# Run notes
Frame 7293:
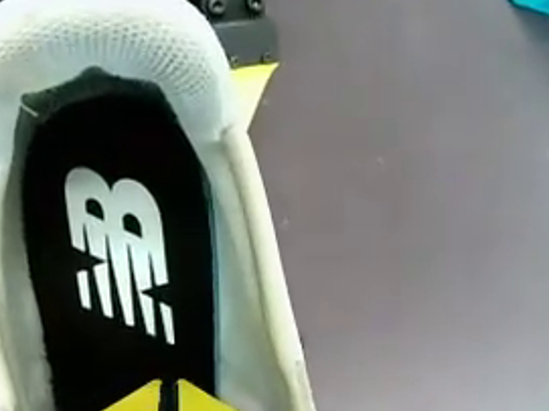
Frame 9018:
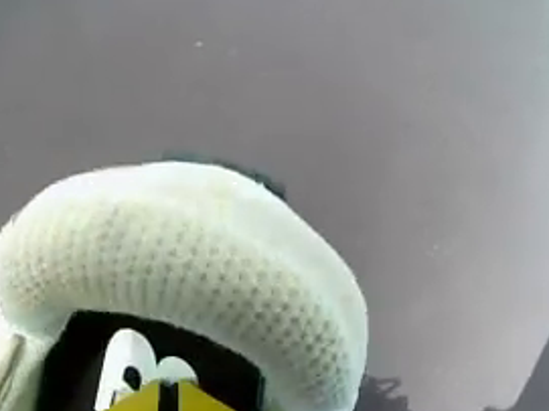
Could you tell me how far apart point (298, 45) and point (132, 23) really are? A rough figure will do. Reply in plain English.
Best guess: 0.07 meters.
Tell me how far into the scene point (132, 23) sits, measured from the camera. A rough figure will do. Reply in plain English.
Point (132, 23) sits about 0.17 meters away.
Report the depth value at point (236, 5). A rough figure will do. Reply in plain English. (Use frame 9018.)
Estimated at 0.18 meters.
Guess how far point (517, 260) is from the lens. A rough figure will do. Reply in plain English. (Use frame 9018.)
Looks like 0.19 meters.
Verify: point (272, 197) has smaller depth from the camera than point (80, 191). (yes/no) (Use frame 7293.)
No
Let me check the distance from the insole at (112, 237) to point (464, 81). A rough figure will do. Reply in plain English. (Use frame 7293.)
Straight line: 0.21 meters.
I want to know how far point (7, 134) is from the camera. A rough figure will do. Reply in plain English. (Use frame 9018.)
Approximately 0.15 meters.
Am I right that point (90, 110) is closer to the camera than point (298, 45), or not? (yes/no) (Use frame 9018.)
Yes
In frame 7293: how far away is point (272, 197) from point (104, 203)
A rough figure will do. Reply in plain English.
About 0.09 meters apart.
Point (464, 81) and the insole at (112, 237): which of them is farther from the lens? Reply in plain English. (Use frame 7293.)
Point (464, 81) is the farther one.
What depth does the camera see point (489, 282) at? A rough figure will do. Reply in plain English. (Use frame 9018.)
Looks like 0.18 meters.
